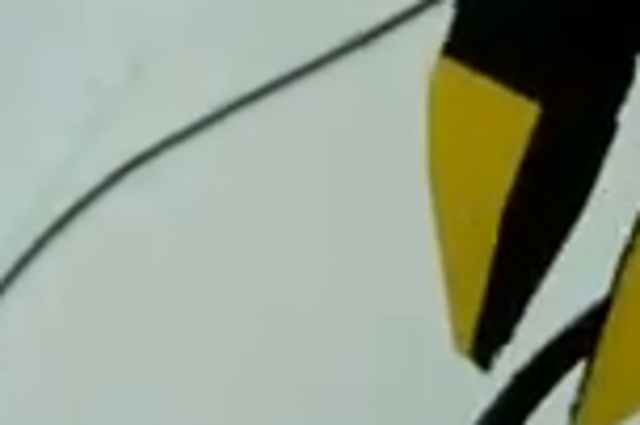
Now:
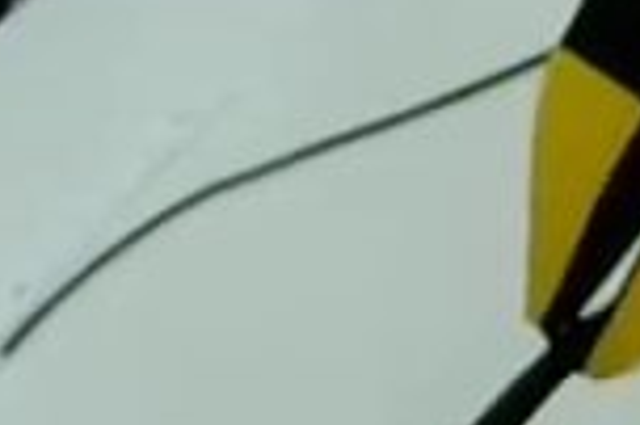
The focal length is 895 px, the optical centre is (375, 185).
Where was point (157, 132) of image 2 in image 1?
[75, 110]
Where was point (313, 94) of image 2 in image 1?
[228, 50]
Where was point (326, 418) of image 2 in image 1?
[282, 384]
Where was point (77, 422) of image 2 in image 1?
[32, 421]
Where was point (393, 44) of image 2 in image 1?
out of view
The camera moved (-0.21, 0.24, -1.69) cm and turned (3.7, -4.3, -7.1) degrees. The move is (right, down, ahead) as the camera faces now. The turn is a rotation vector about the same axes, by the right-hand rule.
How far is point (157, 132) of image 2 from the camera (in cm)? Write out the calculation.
Match in image 1: (75, 110)
Lens distortion: too large to triangulate
Depth by eye: about 70.6 cm
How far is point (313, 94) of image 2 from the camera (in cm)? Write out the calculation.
Match in image 1: (228, 50)
Lens distortion: small
Without the rotation = (228, 50) rotated by (-3.7, 4.3, 7.1) degrees = (311, 97)
Parallax in y = 97 - 94 = 3 px, too small to triangulate
Depth by eye: about 65.7 cm
